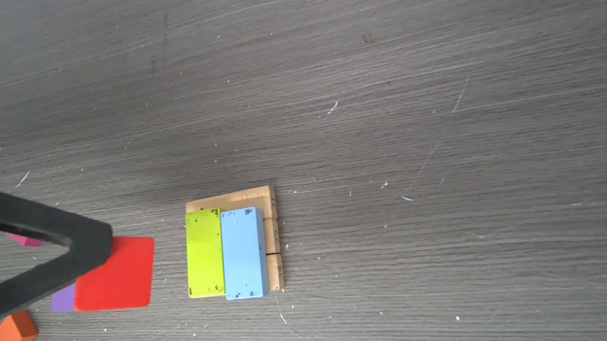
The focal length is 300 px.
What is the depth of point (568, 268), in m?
0.183
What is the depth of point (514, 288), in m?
0.190
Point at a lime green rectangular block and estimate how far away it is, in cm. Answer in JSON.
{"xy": [205, 256], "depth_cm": 22.6}
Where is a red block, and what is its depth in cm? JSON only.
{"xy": [116, 285], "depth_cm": 13.0}
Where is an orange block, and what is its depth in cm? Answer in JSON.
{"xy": [15, 334], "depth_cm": 28.8}
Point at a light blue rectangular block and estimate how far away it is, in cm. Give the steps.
Location: (243, 241)
Endpoints: (223, 255), (265, 251)
Size in pixels = √((265 − 223)² + (255 − 251)²) = 42 px
Real size ≈ 3.2 cm
Distance = focal length × real size / size in pixels = 300 × 3.2 / 42 = 22.9 cm
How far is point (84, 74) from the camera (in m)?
0.338
